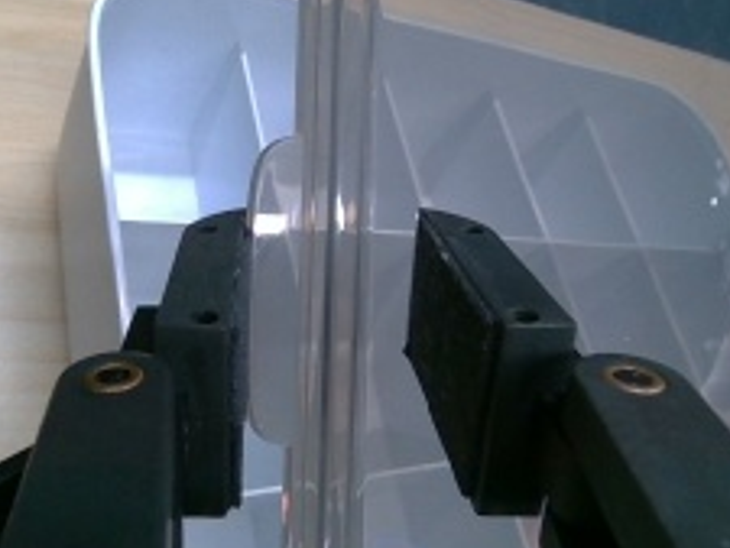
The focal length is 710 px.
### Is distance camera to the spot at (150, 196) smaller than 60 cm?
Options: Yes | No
Yes

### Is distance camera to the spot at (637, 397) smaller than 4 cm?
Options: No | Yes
No

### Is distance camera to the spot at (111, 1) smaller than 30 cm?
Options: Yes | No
Yes

